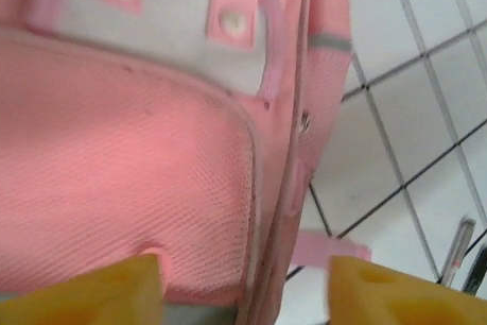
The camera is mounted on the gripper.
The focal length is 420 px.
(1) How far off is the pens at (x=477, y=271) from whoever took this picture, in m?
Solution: Its depth is about 0.421 m.
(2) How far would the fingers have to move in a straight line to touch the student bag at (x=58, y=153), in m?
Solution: 0.112 m.
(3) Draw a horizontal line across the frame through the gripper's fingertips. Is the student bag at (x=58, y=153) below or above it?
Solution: The student bag at (x=58, y=153) appears above the gripper's fingertips in the frame.
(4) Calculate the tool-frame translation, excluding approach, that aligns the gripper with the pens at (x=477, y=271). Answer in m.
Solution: The gripper should go 0.241 m to the right and 0.249 m down.
